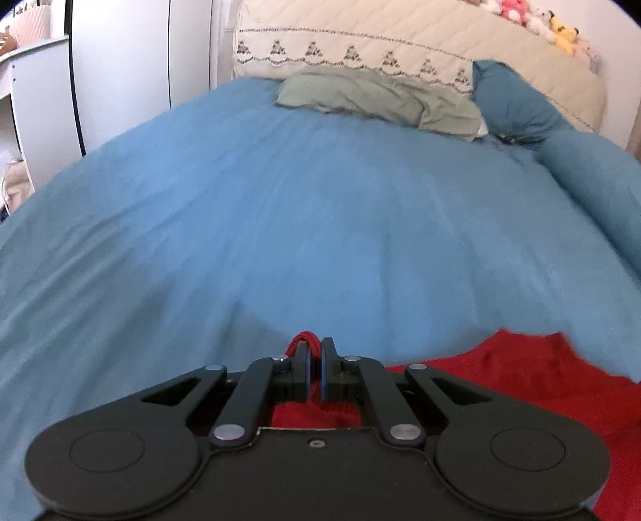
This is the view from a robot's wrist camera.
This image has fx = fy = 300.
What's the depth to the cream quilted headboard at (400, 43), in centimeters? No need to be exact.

The depth is 85 centimeters.

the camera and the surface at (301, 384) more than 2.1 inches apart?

yes

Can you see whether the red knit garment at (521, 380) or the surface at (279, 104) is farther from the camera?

The more distant is the surface at (279, 104).

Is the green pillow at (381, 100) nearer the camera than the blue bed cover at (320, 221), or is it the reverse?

the blue bed cover

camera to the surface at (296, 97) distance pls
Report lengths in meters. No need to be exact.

0.73 meters or so.

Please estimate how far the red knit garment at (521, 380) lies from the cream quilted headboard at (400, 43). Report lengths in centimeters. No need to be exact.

I get 120 centimeters.

